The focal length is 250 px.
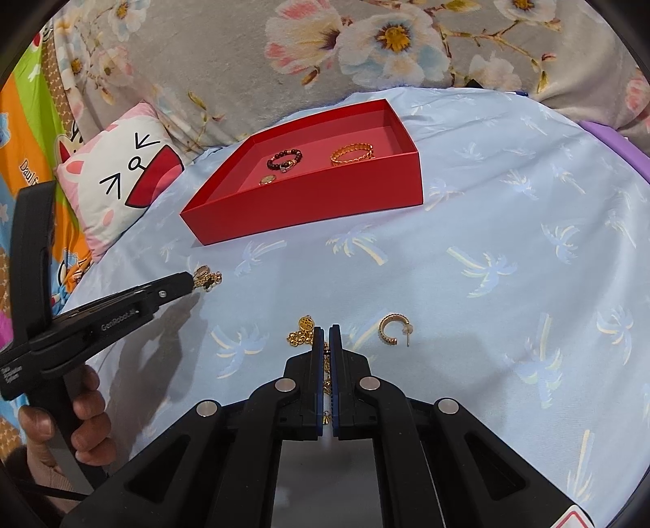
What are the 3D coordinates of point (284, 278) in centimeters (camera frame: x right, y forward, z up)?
(-3.2, 19.0, -0.4)

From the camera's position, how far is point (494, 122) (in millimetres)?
255

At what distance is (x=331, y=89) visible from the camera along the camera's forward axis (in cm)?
44.1

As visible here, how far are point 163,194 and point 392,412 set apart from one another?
642mm

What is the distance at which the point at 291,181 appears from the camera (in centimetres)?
19.5

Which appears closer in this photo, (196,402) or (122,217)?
(196,402)

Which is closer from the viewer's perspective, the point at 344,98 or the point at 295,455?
the point at 295,455

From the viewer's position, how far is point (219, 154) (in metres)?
0.504

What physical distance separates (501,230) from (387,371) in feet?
0.443

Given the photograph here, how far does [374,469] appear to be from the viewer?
0.088m

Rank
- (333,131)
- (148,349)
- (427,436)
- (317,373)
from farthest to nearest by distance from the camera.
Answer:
(333,131), (148,349), (317,373), (427,436)

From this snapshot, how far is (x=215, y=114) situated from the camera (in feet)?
1.635

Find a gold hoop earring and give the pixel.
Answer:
(393, 328)

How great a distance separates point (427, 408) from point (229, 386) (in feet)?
0.393

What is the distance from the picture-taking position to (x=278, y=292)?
0.597 ft

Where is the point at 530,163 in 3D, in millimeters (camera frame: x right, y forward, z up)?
(233, 196, 126)

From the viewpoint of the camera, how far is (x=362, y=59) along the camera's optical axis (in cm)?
36.6

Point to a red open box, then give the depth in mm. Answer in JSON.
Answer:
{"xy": [325, 203], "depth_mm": 210}

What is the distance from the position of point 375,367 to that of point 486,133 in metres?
0.333
